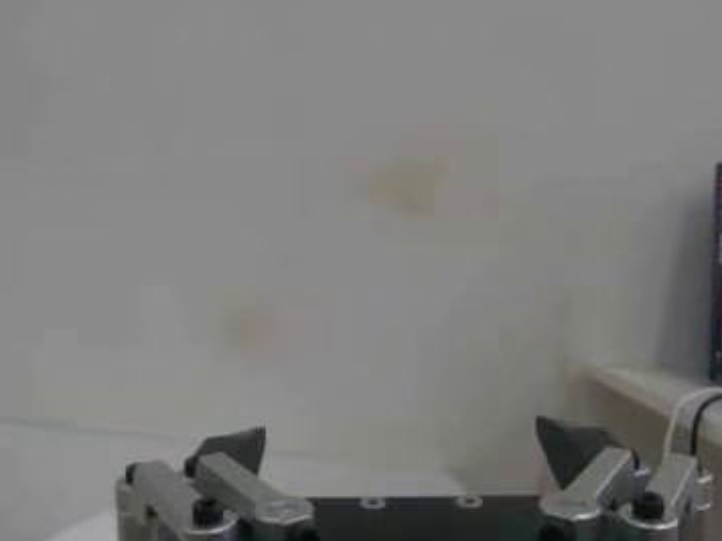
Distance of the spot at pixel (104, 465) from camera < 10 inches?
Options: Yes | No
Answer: No
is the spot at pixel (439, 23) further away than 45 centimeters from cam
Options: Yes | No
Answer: Yes
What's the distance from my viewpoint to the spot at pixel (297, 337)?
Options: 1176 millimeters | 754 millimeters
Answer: 754 millimeters
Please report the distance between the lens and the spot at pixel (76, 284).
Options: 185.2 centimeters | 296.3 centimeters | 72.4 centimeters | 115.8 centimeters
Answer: 72.4 centimeters
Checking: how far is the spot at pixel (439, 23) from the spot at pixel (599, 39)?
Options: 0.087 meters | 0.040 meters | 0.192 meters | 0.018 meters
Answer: 0.192 meters
